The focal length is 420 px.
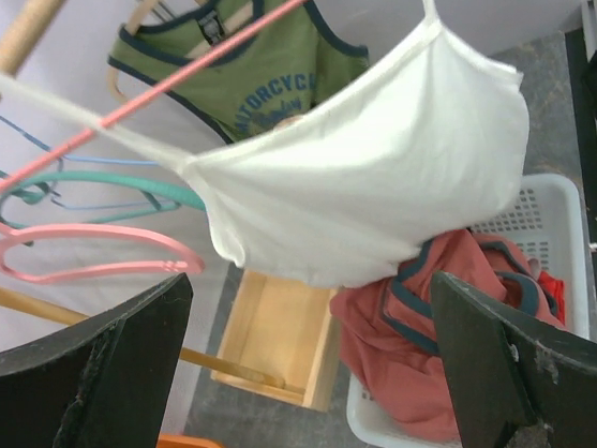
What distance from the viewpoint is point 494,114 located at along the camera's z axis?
0.32m

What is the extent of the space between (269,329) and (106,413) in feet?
2.39

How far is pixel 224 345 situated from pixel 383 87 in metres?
0.64

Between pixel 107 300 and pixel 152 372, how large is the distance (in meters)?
0.72

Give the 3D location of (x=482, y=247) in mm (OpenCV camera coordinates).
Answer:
(231, 29, 515)

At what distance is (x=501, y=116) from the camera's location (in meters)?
0.32

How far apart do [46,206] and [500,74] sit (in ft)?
2.28

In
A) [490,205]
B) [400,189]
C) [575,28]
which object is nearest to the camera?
[400,189]

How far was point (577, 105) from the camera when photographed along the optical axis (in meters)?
0.64

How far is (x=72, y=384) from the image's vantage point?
0.261ft

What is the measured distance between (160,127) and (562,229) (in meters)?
0.76

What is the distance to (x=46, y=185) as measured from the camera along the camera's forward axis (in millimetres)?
460

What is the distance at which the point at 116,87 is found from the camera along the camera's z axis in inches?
28.71

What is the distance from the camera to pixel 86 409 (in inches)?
3.31

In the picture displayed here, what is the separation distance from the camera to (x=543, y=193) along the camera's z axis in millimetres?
519

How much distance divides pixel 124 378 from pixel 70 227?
351 mm

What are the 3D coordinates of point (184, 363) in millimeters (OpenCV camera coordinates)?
(-231, 285, 856)

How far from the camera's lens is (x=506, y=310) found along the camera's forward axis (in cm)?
10.4

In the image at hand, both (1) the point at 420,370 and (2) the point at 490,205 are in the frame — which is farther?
(1) the point at 420,370

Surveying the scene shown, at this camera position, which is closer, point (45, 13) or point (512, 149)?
point (512, 149)

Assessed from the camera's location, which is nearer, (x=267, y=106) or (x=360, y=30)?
(x=267, y=106)

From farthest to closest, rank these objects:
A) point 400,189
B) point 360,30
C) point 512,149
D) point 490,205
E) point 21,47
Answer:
point 360,30 → point 21,47 → point 490,205 → point 512,149 → point 400,189

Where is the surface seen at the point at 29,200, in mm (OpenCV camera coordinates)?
(-300, -26, 476)
